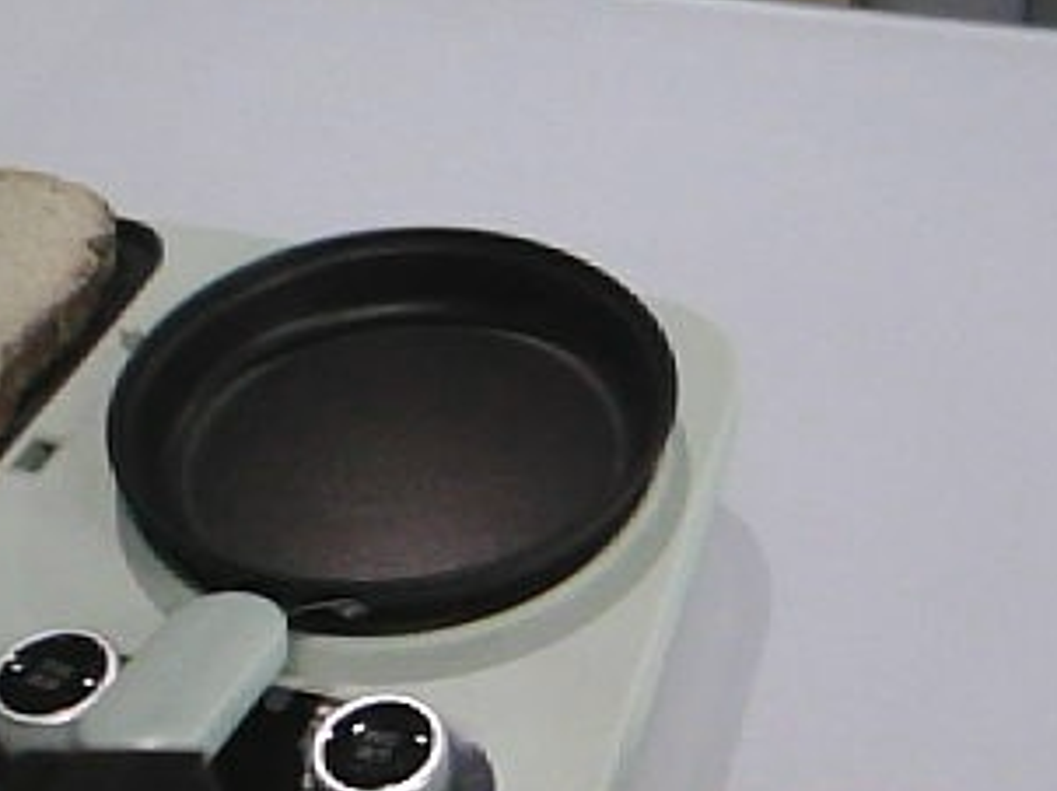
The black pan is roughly 15.8 cm across.
